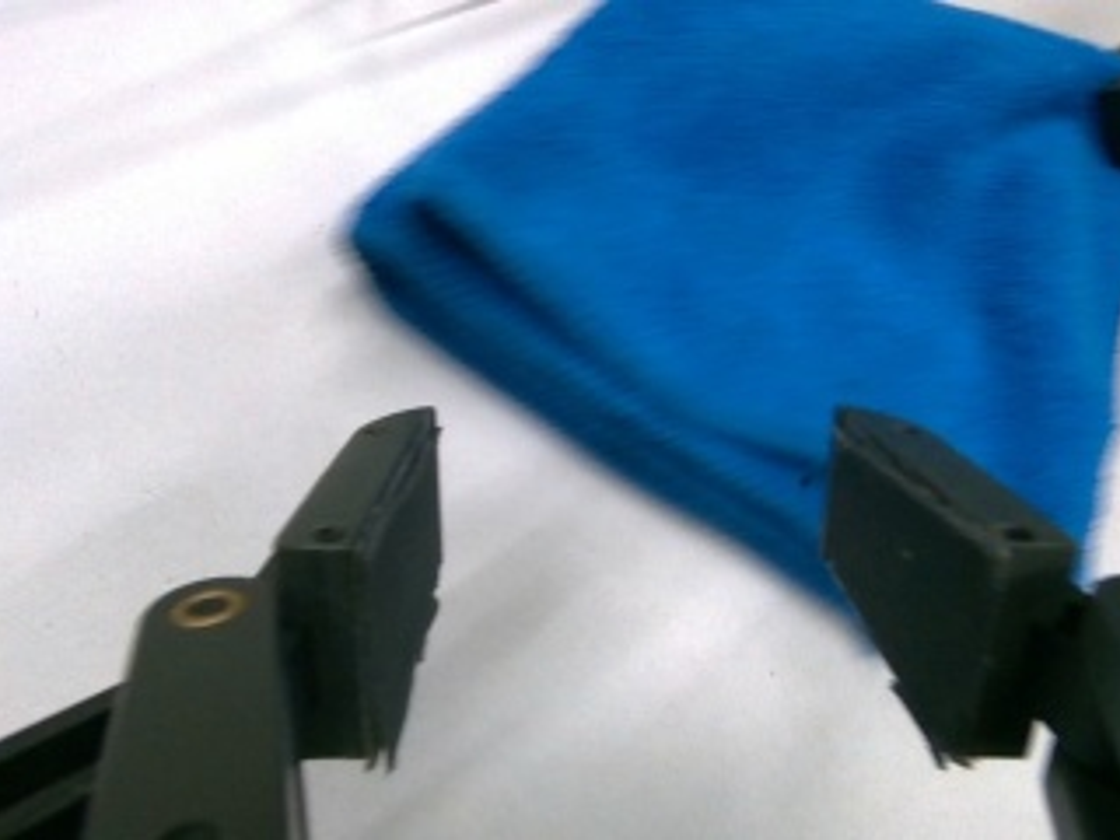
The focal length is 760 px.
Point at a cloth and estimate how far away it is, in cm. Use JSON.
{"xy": [782, 215], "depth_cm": 18.2}
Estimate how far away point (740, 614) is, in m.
0.145
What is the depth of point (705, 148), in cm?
18.4
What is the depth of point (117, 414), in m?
0.148
